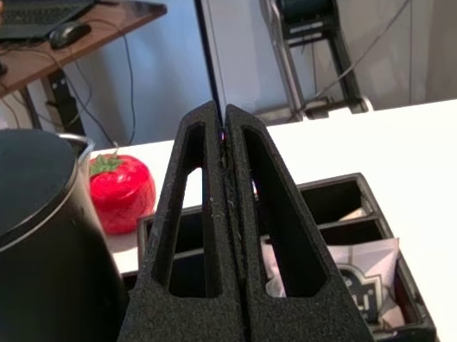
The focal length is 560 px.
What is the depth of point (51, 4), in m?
1.484
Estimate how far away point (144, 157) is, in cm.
65.0
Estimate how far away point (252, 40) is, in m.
1.832
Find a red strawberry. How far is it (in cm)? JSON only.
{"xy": [123, 190], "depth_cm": 52.1}
